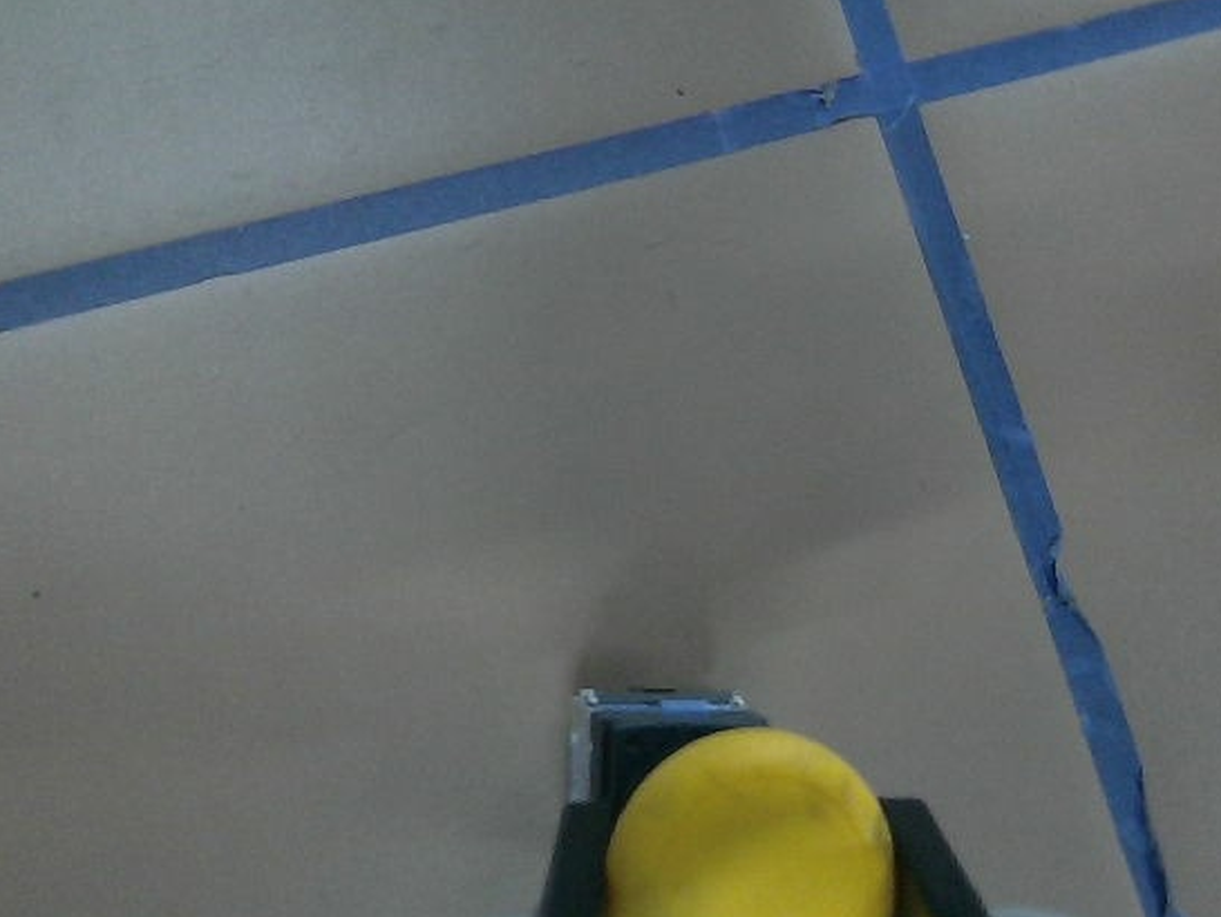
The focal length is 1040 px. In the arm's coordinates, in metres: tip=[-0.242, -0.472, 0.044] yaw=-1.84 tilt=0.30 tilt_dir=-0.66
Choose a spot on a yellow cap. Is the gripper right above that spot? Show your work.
Yellow cap: at (745, 904)
Where the gripper would land: (743, 866)
Error right in the picture ~ -0.004 m
Error up in the picture ~ 0.000 m
Picture right, in the arm's axes = (cos(yaw), sin(yaw)) = (cos(-1.84), sin(-1.84)) = (-0.266, -0.964)
Picture up, in the arm's axes = (-sin(yaw), cos(yaw)) = (0.964, -0.266)
Move = error right * picture right + error up * picture up = -0.004 * (-0.266, -0.964) + 0.000 * (0.964, -0.266) = (0.001, 0.004) m
Goal = tip + move = (-0.242, -0.472) + (0.001, 0.004) = (-0.241, -0.468) m
Distance to move = sqrt(0.001**2 + 0.004**2) = 0.004 m
Lined up (within 0.02 m)? 0.004 < 0.02, so yes
